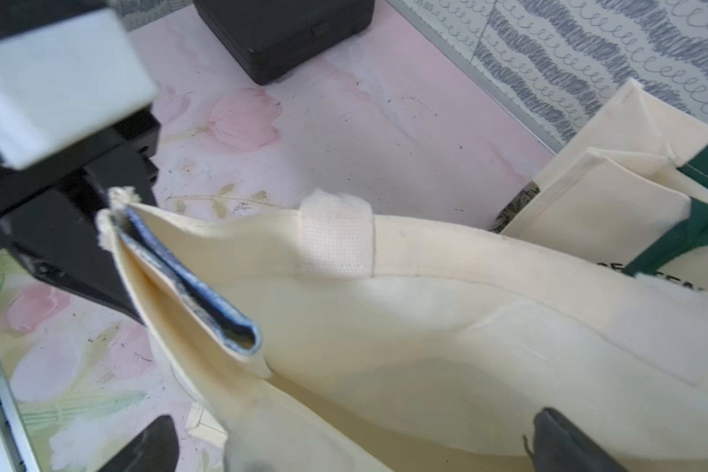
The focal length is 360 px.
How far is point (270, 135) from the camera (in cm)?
51.7
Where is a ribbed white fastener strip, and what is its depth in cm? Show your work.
Location: (338, 240)
Edges: (300, 234), (373, 234)
Size in pixels = 373 − 300 = 73 px
Actual size ≈ 3.6 cm
Distance from the camera = focal length × actual size ÷ size in pixels = 360 × 3.6 ÷ 73 = 17.8 cm
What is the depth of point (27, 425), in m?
0.362
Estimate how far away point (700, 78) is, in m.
0.386
